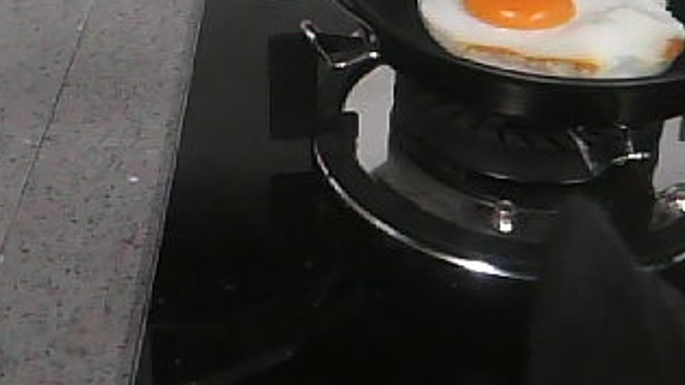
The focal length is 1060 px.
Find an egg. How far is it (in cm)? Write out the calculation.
Location: (546, 11)
Opposite edges: (418, 1), (680, 23)
Size in pixels = sqrt((680 - 418)^2 + (23 - 1)^2) = 263 px
Real size ≈ 9.9 cm
Depth = focal length * real size / size in pixels = 1060 * 9.9 / 263 = 39.9 cm
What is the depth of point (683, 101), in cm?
35.6
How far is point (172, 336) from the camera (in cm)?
37.2
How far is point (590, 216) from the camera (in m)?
0.113
